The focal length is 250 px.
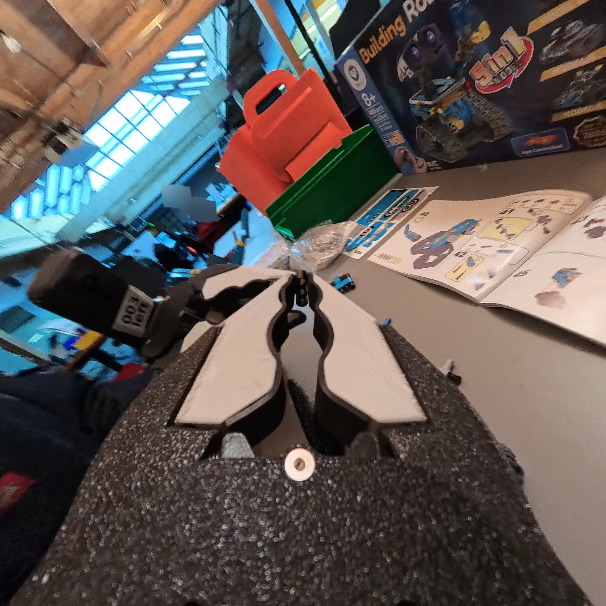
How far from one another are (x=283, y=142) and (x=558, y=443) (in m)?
0.72

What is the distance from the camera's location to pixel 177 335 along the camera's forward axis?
0.20m

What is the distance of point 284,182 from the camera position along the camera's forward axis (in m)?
0.70

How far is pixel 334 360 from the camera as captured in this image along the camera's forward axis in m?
0.08

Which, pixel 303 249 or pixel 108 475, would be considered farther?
pixel 303 249

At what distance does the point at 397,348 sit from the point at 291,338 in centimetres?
28.8

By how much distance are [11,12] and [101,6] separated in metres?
1.02

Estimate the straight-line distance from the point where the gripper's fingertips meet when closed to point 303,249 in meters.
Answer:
0.31

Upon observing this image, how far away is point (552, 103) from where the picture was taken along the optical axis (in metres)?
0.25

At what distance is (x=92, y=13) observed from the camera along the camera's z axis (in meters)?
3.13

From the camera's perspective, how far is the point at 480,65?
10.40 inches

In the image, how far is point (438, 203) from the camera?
35.9 centimetres

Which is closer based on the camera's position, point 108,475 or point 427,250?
point 108,475

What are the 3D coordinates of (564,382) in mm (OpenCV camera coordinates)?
(154, 47, 150)

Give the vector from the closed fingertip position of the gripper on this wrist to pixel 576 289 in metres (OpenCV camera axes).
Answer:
(0.181, 0.006, 0.016)

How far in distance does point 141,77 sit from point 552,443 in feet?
18.82

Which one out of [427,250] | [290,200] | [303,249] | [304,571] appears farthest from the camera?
[290,200]

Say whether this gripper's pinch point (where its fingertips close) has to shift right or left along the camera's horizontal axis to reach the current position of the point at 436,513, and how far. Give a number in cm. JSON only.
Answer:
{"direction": "right", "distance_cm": 2.4}

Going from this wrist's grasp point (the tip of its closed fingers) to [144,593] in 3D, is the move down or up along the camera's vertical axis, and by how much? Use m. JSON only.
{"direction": "down", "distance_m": 0.058}

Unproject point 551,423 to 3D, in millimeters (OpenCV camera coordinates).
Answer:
(139, 67, 142)

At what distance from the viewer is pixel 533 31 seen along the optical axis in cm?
21.6

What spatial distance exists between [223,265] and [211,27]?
23.440 ft

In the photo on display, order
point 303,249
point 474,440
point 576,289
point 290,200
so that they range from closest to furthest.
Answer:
1. point 474,440
2. point 576,289
3. point 303,249
4. point 290,200

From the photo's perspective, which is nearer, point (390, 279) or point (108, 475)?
point (108, 475)

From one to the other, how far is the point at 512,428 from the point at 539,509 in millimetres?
38

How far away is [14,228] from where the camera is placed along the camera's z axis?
4.75 meters

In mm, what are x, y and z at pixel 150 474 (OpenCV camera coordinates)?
(-32, 36, 54)
